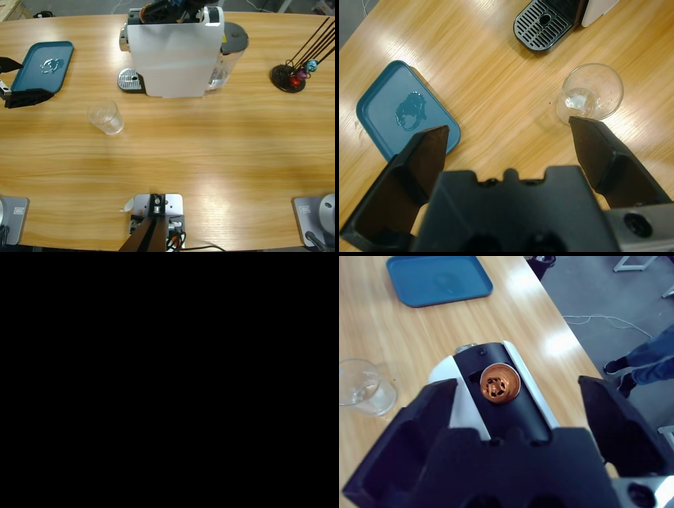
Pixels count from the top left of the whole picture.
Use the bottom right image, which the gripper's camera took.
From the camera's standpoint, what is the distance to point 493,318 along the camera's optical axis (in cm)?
45.1

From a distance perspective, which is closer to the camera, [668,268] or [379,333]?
[379,333]

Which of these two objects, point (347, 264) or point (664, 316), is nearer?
point (347, 264)

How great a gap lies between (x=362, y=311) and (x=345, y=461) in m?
0.299

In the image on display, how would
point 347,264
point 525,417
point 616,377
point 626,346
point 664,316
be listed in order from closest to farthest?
point 525,417, point 347,264, point 616,377, point 626,346, point 664,316

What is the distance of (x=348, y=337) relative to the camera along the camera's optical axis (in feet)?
1.143

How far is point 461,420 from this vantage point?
5.53 inches

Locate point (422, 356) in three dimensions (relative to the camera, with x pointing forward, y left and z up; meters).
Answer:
(0.368, 0.175, 0.052)

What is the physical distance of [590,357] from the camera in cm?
150.2

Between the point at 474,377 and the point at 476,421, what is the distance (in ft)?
0.120

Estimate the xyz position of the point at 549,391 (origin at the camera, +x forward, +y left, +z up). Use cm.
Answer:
(40.9, -10.3, -2.2)

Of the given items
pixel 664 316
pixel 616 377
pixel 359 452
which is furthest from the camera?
pixel 664 316

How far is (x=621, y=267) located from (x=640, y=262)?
2.245ft

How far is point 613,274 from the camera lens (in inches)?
85.28

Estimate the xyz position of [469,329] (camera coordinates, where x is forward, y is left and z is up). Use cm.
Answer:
(42.1, 9.0, 12.7)

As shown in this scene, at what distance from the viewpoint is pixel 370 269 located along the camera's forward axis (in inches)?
16.55

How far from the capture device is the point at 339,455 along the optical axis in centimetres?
27.2

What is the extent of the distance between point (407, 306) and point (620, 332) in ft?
6.505

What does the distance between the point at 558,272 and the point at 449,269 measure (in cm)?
180.5

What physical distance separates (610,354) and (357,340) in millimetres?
1782

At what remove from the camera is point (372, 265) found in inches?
16.78

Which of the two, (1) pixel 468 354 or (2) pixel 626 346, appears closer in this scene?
(1) pixel 468 354

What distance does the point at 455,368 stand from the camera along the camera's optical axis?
0.484 ft
